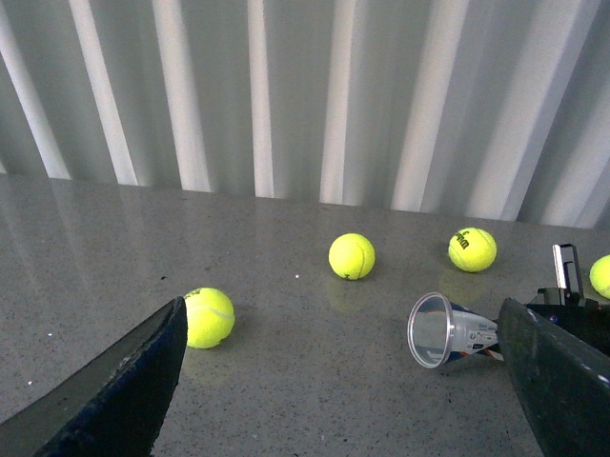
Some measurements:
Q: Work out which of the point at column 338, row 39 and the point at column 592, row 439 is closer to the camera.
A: the point at column 592, row 439
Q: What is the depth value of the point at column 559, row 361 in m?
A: about 0.078 metres
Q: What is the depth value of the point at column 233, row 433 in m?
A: about 0.348 metres
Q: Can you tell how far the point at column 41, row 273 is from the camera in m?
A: about 0.532 metres
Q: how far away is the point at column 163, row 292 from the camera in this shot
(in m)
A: about 0.510 metres
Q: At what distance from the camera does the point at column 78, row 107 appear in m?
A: about 0.743 metres
